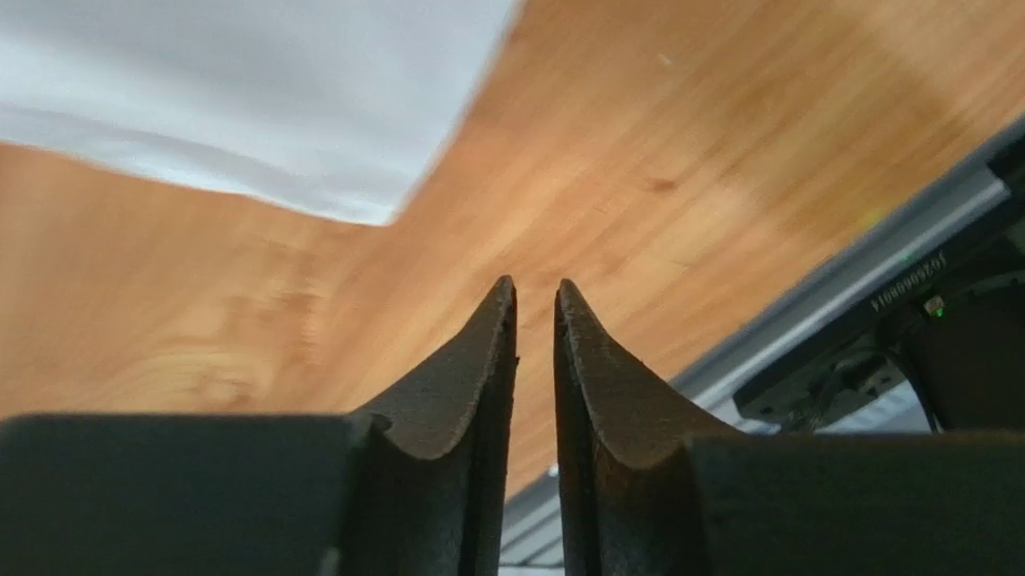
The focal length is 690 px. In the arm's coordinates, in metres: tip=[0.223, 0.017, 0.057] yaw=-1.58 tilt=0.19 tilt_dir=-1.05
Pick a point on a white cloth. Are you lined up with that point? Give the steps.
White cloth: pixel (197, 3)
Going straight down, the gripper lands at: (506, 143)
Offset right in the picture ≈ -0.064 m
Offset up in the picture ≈ 0.048 m
Picture right, in the arm's axes = (cos(yaw), sin(yaw)) = (cos(-1.58), sin(-1.58)) = (-0.009, -1.000)
Picture up, in the arm's axes = (-sin(yaw), cos(yaw)) = (1.000, -0.009)
Move = offset right · picture right + offset up · picture up = -0.064 · (-0.009, -1.000) + 0.048 · (1.000, -0.009) = (0.049, 0.064) m
Target = tip + move = (0.223, 0.017) + (0.049, 0.064) = (0.272, 0.081) m
Distance to move = √(0.049² + 0.064²) = 0.081 m
Lined up (within 0.02 m)? 0.081 ≥ 0.02, so no
